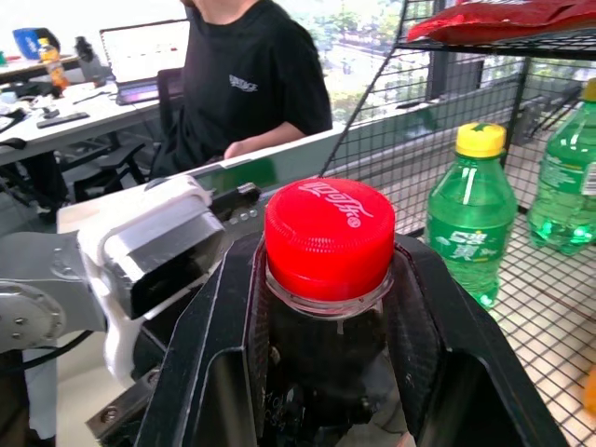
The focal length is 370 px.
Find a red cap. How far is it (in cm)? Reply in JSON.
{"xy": [328, 236], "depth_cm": 7.3}
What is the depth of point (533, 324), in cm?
28.3
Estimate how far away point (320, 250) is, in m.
0.071
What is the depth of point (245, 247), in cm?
8.2
